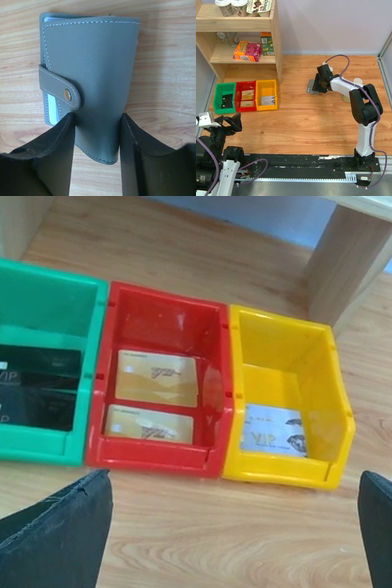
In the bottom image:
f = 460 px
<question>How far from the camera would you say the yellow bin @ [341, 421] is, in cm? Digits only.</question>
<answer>44</answer>
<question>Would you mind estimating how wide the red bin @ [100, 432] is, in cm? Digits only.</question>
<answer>12</answer>
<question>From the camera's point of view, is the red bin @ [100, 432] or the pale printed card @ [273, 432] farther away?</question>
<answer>pale printed card</answer>
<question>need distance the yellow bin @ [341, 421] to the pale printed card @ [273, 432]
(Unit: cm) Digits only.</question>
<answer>8</answer>
